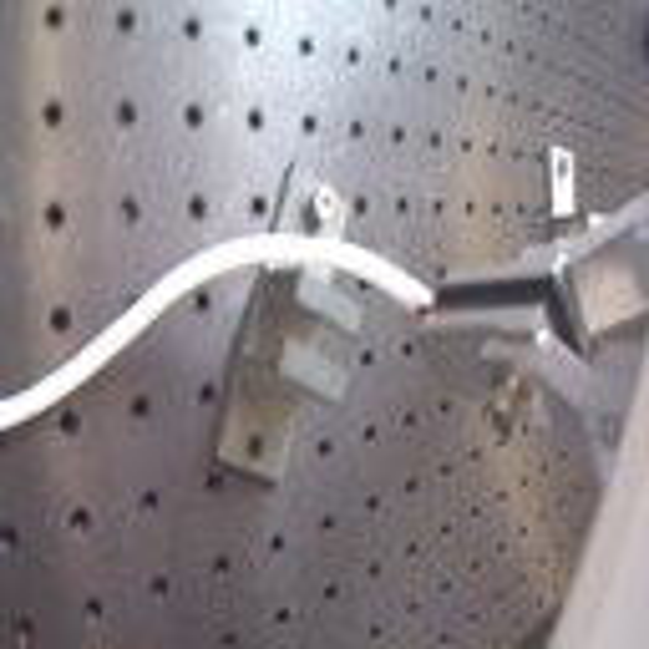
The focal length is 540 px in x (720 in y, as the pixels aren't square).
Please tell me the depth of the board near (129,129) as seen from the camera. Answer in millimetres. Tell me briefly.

It's about 161 millimeters away.

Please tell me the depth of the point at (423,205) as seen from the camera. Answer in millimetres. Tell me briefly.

It's about 242 millimeters away.

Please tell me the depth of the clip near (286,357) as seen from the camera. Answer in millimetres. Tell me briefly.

It's about 166 millimeters away.

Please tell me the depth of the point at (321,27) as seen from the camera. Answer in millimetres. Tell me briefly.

It's about 205 millimeters away.

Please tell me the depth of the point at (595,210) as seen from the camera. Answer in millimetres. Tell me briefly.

It's about 353 millimeters away.

